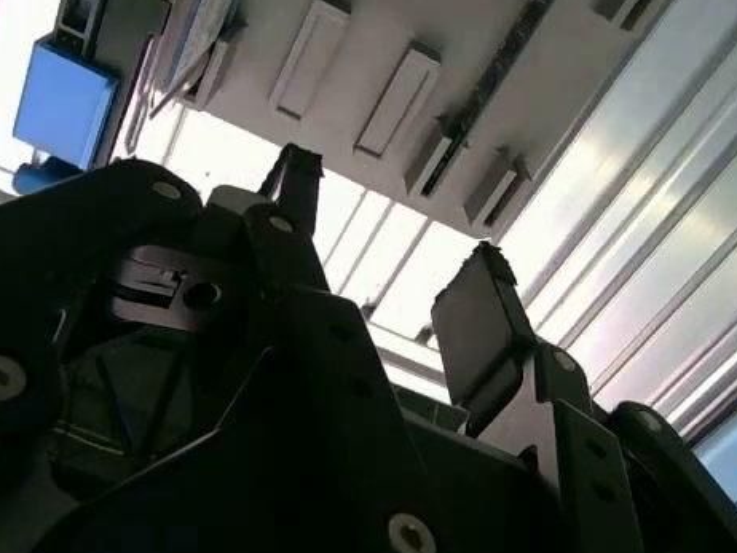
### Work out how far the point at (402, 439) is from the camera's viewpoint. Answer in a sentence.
The z-distance from the camera to the point at (402, 439) is 8cm.

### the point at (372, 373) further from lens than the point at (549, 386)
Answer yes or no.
no

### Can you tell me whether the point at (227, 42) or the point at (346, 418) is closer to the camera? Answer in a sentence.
Of the point at (227, 42) and the point at (346, 418), the lower depth value goes to the point at (346, 418).

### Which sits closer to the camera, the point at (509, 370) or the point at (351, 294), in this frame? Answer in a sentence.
Of the point at (509, 370) and the point at (351, 294), the shallower in depth is the point at (509, 370).

